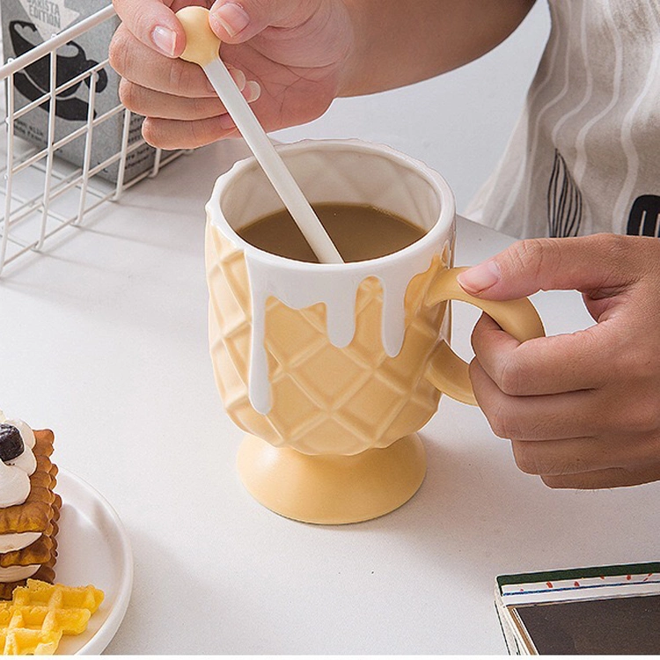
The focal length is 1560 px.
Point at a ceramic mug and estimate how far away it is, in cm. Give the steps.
Pixel: (338, 335)
Edges: (333, 523), (343, 140)
Apparent span = √((343 - 333)² + (523 - 140)²) = 383 px
Real span ≈ 13.3 cm
Distance = focal length · real span / apparent span = 1560 · 13.3 / 383 = 54.2 cm
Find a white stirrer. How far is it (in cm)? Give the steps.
Pixel: (252, 130)
Edges: (181, 9), (331, 262)
Apparent span = √((331 - 181)² + (262 - 9)²) = 294 px
Real span ≈ 10.1 cm
Distance = focal length · real span / apparent span = 1560 · 10.1 / 294 = 53.6 cm
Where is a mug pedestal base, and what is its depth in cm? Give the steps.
Pixel: (333, 480)
Edges: (243, 480), (422, 480)
Apparent span = 422 - 243 = 179 px
Real span ≈ 6.7 cm
Distance = focal length · real span / apparent span = 1560 · 6.7 / 179 = 58.4 cm
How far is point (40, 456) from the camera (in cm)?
53.9
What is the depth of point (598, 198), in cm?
75.4
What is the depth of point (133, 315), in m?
0.678
